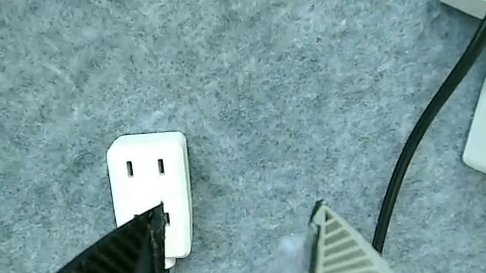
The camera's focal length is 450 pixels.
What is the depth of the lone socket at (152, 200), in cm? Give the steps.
Physical size: about 3.1 cm
Opposite edges: (113, 205), (191, 196)
Size in pixels = sqrt((191 - 113)^2 + (205 - 196)^2) = 79 px
Distance = focal length * physical size / size in pixels = 450 * 3.1 / 79 = 17.7 cm
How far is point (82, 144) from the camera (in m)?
0.19
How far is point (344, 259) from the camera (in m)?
0.10
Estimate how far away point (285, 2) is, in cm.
17.1
